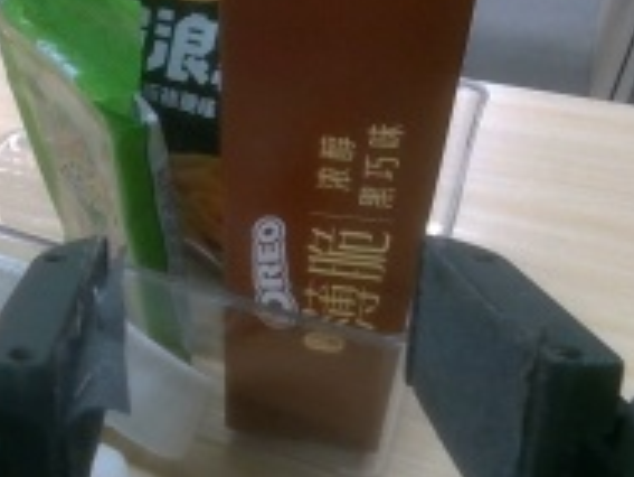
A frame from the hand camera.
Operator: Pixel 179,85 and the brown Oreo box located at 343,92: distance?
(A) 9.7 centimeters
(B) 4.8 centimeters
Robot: (A) 9.7 centimeters
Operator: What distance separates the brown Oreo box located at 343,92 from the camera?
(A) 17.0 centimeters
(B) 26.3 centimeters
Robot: (A) 17.0 centimeters
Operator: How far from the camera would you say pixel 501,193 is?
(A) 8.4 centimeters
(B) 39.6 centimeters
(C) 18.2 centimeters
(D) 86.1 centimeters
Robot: (B) 39.6 centimeters
